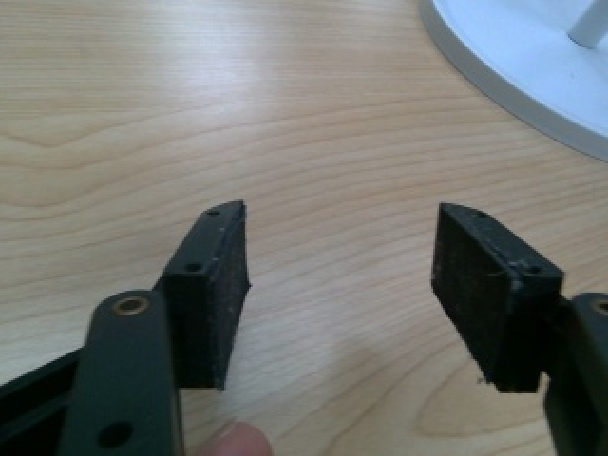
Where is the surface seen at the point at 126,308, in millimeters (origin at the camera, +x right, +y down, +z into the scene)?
(-30, 14, 69)

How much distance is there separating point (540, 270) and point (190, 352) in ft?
0.209

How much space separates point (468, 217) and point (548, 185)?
0.398 ft

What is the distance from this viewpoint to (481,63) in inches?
8.44

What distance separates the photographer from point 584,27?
254mm

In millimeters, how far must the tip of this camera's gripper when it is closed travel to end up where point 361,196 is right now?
48

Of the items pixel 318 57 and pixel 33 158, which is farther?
pixel 318 57

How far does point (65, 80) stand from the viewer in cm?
15.4

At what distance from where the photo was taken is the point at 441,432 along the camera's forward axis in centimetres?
11.2

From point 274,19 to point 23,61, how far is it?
0.381 feet

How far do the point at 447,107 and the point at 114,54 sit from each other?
15.3cm

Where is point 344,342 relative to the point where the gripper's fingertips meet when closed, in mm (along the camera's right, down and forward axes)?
(3, 32, 9)

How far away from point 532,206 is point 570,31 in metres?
0.162

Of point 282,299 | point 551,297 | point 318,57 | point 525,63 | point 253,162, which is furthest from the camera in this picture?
point 525,63

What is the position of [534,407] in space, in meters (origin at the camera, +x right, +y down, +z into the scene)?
(0.069, 0.053, 0.122)

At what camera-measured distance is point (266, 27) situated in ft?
0.675

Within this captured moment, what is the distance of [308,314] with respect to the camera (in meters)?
0.123

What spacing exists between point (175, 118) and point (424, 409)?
0.130 meters

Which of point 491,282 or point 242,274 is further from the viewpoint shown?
point 242,274

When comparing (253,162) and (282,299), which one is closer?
(282,299)

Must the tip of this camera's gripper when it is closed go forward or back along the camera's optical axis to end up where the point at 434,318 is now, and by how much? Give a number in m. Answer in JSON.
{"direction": "forward", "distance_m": 0.021}

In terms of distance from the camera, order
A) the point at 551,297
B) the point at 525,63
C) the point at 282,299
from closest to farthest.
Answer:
the point at 551,297 < the point at 282,299 < the point at 525,63

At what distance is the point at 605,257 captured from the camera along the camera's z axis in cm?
16.8

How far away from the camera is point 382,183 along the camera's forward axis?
0.162m

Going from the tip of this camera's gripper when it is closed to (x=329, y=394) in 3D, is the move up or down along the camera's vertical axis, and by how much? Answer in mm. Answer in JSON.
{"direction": "down", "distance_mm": 43}

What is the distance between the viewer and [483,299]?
80mm

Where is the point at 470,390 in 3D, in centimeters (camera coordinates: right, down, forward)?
(4.9, 4.8, 12.1)
